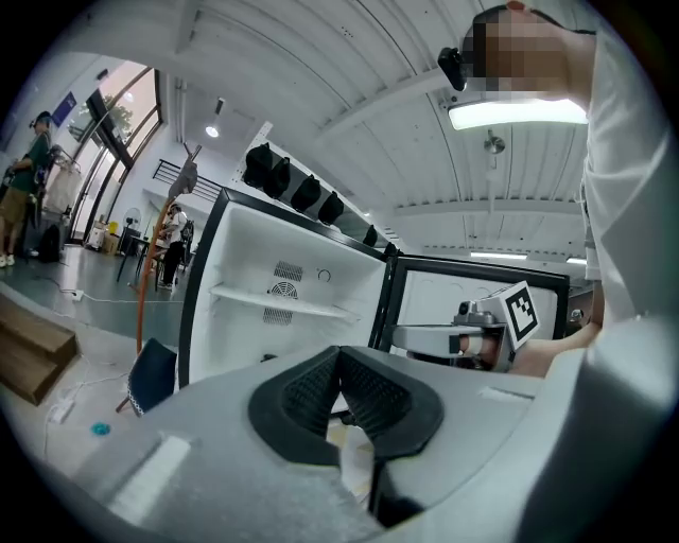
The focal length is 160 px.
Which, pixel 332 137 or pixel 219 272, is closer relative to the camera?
pixel 219 272

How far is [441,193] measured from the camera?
217.6 centimetres

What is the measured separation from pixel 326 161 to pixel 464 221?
270.0 cm

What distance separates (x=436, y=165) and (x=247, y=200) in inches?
94.27

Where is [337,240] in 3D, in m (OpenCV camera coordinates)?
(-0.003, -0.059, 0.340)

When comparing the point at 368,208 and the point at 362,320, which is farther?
the point at 368,208

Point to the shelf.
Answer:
(281,301)

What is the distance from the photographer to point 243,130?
1.638m

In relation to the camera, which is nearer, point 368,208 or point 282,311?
point 282,311

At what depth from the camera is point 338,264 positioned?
543 millimetres

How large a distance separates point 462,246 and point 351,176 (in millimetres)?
3304

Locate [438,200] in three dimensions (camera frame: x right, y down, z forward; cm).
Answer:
(170.3, -114.2, 237.1)

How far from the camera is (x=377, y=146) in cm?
172.3

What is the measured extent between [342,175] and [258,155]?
177.3 centimetres

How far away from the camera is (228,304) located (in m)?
0.398

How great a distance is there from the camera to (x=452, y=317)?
286 mm

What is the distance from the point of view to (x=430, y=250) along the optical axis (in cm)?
412.9

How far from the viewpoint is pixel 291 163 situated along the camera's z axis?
36.27 inches
